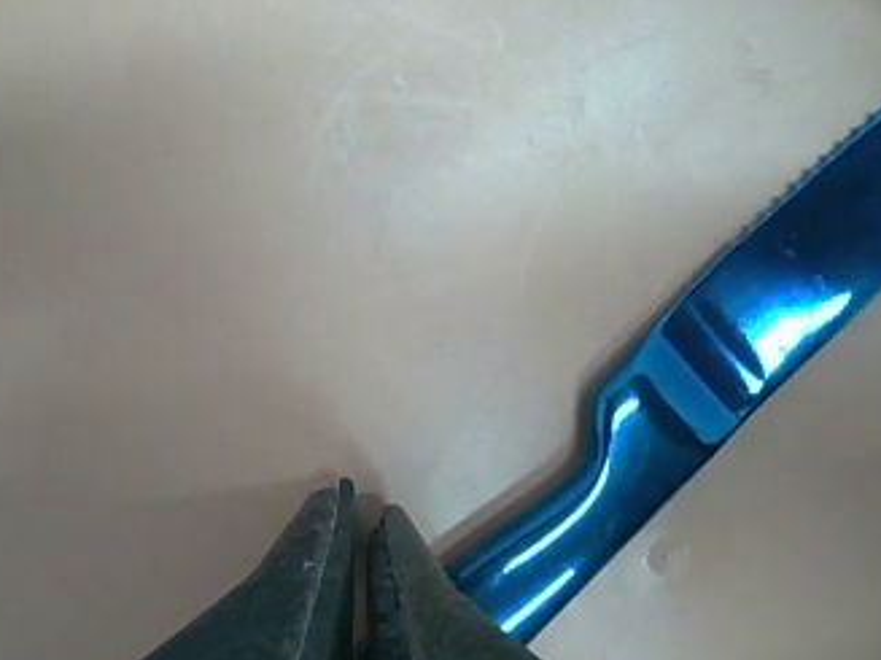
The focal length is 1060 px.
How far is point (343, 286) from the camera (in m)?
0.142
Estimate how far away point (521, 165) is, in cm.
14.3
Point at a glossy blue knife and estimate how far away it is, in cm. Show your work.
Position in the image: (825, 249)
Opposite edges: (714, 264), (807, 358)
Apparent size = sqrt((807 - 714)^2 + (358 - 264)^2) = 132 px
Actual size: about 1.9 cm
Depth = focal length * actual size / apparent size = 1060 * 1.9 / 132 = 15.3 cm
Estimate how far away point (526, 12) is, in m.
0.140
